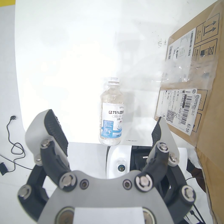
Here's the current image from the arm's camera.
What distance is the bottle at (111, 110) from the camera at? 9.6 in
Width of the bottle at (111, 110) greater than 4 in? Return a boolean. False
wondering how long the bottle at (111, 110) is 6.9 in
